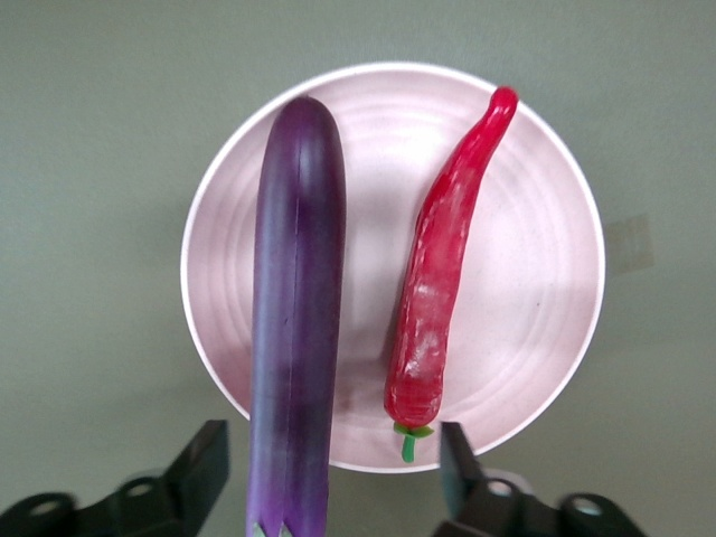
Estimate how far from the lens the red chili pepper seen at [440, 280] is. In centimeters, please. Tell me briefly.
Somewhere near 20.6 centimeters.

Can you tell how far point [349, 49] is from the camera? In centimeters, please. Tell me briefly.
Roughly 20.3 centimeters.

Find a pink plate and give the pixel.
[537, 280]

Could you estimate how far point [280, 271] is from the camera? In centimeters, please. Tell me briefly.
16.3 centimeters.

